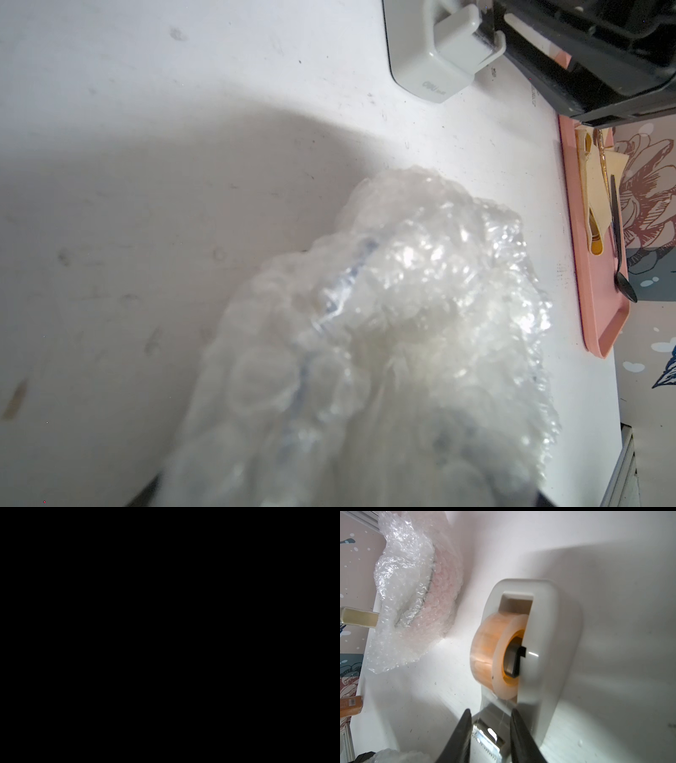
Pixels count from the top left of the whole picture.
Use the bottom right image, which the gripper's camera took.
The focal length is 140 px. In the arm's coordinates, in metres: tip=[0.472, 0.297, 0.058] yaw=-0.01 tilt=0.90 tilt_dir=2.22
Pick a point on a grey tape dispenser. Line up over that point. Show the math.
Grey tape dispenser: pixel (541, 641)
Going straight down, the gripper lands at: (501, 711)
Error right in the image ≈ 0.039 m
Error up in the image ≈ 0.043 m
Image right, in the arm's axes = (cos(yaw), sin(yaw)) = (cos(-0.01), sin(-0.01)) = (1.000, -0.010)
Image up, in the arm's axes = (-sin(yaw), cos(yaw)) = (0.010, 1.000)
Move = error right * image right + error up * image up = 0.039 * (1.000, -0.010) + 0.043 * (0.010, 1.000) = (0.039, 0.043) m
Goal = tip + move = (0.472, 0.297) + (0.039, 0.043) = (0.511, 0.340) m
Length of the move = sqrt(0.039^2 + 0.043^2) = 0.058 m
Already lined up (within 0.02 m)? 0.058 >= 0.02, so no
